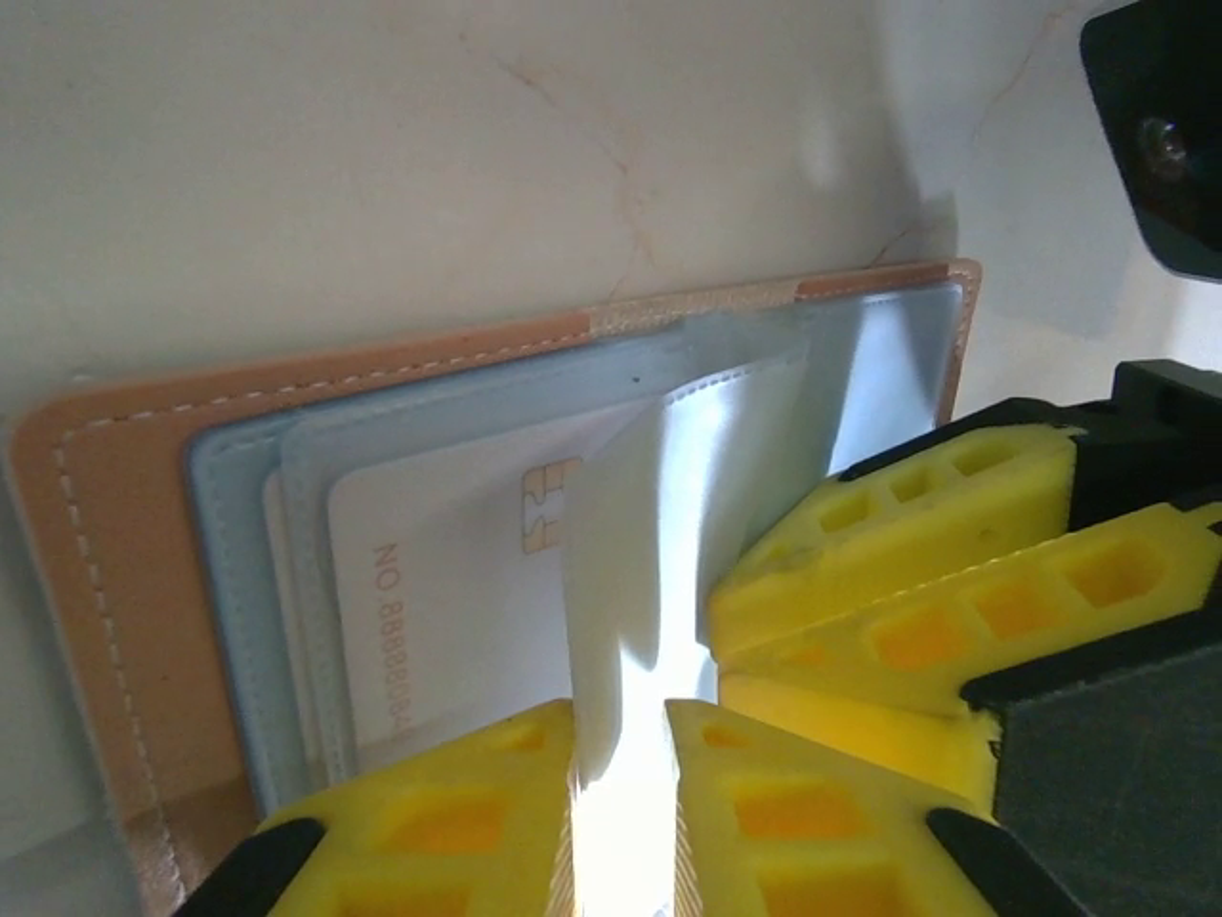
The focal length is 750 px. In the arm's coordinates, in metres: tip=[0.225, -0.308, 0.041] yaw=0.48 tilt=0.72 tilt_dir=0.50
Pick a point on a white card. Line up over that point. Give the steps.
White card: pixel (442, 572)
Where the gripper would land: (539, 664)
Offset right in the image ≈ -0.013 m
Offset up in the image ≈ 0.021 m
Image right, in the arm's axes = (cos(yaw), sin(yaw)) = (cos(0.48), sin(0.48)) = (0.887, 0.462)
Image up, in the arm's axes = (-sin(yaw), cos(yaw)) = (-0.462, 0.887)
Move = offset right × image right + offset up × image up = -0.013 × (0.887, 0.462) + 0.021 × (-0.462, 0.887) = (-0.021, 0.013) m
New position = tip + move = (0.225, -0.308) + (-0.021, 0.013) = (0.204, -0.295) m
Distance to move = √((-0.021)² + 0.013²) = 0.025 m
Already lined up (within 0.02 m)? 0.025 ≥ 0.02, so no
